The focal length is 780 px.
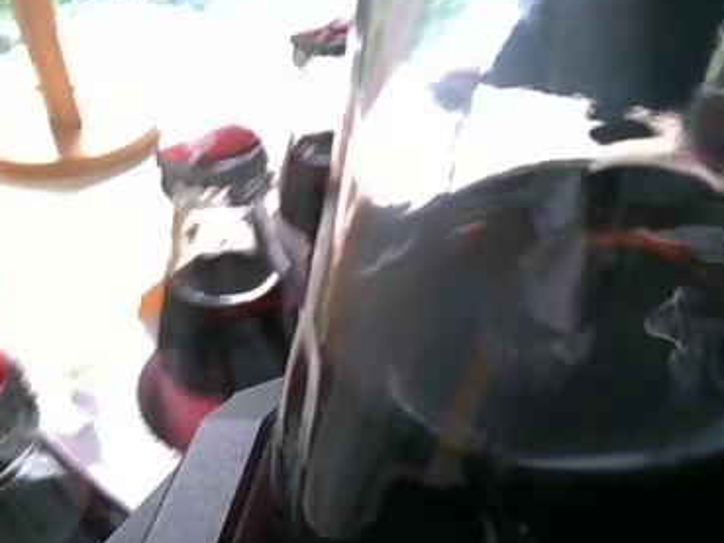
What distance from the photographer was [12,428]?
13.3cm

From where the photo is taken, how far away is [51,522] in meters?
0.142

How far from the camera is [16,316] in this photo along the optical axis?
16.33 inches

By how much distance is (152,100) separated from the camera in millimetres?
588

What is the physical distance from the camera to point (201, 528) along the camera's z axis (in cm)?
6.6

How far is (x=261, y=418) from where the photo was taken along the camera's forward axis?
0.079 meters

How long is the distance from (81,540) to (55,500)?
1.2cm

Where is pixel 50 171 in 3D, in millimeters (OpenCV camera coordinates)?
(-192, -61, 512)

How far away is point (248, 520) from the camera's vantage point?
6.8cm

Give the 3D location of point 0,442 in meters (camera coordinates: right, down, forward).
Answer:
(-0.058, 0.028, 0.131)

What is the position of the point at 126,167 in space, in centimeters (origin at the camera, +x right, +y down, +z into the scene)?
(-15.1, -6.6, 53.0)

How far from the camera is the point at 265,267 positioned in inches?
8.14

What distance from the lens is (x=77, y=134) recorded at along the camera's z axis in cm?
53.7
